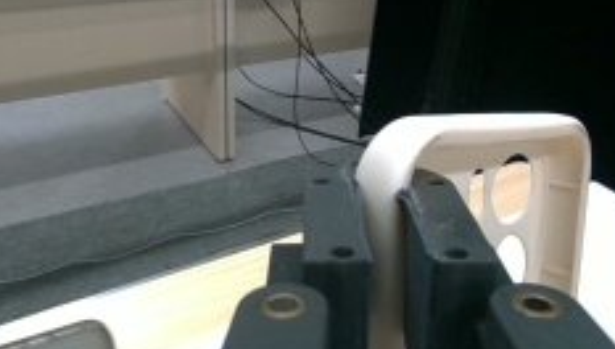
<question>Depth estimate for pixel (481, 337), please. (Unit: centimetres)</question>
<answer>7.7 cm, roughly.</answer>
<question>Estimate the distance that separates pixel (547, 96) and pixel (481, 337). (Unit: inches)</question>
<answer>About 54.5 in apart.</answer>
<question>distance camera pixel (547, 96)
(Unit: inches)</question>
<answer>52.5 in from the camera.</answer>
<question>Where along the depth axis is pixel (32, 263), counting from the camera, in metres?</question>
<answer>It's about 1.495 m away.</answer>
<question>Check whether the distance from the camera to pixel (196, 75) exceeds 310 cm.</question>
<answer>No.</answer>
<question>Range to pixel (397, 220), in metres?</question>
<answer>About 0.102 m from the camera.</answer>
